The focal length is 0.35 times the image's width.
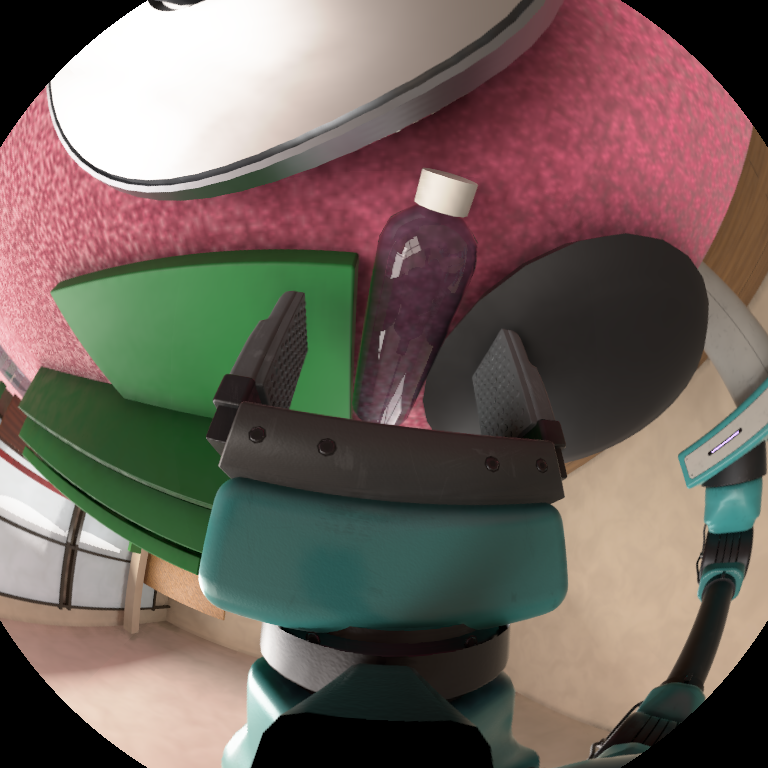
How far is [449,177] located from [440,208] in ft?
0.041

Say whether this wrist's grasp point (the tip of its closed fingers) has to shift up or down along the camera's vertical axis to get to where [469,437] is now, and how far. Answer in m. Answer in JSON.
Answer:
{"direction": "down", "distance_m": 0.037}

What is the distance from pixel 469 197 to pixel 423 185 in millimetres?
17

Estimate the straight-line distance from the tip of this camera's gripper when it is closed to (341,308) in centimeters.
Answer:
3.7

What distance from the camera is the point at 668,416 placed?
1.301 metres

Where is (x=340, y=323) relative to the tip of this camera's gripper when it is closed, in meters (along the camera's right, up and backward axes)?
(-0.032, 0.012, -0.019)

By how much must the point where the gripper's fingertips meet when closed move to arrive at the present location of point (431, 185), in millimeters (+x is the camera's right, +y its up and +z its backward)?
(9, 48, 52)

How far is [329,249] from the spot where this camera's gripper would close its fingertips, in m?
0.061

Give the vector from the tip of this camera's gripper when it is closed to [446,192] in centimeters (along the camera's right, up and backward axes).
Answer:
(1.4, 4.5, 5.2)

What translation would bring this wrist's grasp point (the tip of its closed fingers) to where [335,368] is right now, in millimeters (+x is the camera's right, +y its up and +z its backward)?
(-40, -12, -49)

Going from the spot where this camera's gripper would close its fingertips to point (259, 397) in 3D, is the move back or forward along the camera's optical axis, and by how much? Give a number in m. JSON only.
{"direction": "back", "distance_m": 0.046}

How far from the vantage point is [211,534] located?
1.75 inches

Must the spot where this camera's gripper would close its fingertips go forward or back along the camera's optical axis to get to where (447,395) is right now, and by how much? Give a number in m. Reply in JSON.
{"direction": "forward", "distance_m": 0.046}

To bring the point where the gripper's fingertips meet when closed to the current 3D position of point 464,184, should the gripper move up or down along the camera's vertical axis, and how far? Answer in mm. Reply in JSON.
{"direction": "up", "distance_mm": 47}

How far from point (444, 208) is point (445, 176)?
1.2cm

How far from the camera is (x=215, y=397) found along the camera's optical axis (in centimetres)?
7.0

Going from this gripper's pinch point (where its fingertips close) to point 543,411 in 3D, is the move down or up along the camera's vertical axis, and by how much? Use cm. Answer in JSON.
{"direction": "down", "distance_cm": 3.2}

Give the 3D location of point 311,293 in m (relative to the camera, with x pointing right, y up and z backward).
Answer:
(-0.038, 0.047, -0.132)

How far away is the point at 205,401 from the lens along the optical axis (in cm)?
22.7

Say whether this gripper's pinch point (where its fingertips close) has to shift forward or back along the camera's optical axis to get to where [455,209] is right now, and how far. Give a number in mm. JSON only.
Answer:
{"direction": "back", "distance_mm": 47}
